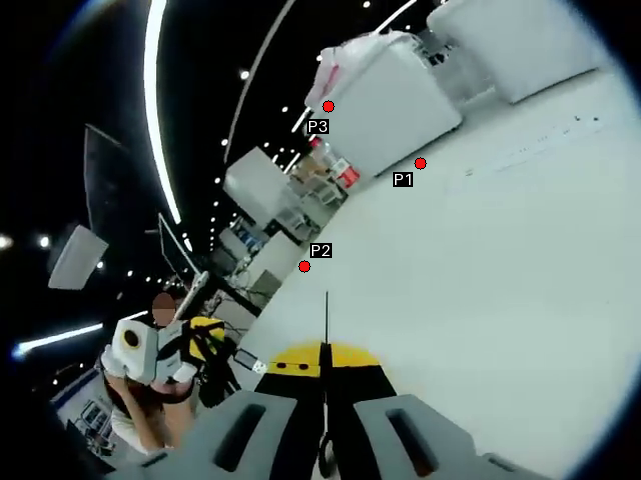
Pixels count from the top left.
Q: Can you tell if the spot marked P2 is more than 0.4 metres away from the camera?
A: yes
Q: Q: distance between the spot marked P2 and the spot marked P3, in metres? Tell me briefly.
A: About 0.425 metres, straight-line.
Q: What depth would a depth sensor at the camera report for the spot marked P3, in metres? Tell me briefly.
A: It's roughly 0.479 metres from the lens.
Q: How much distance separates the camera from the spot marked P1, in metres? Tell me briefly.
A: The camera is 0.425 metres from the spot marked P1.
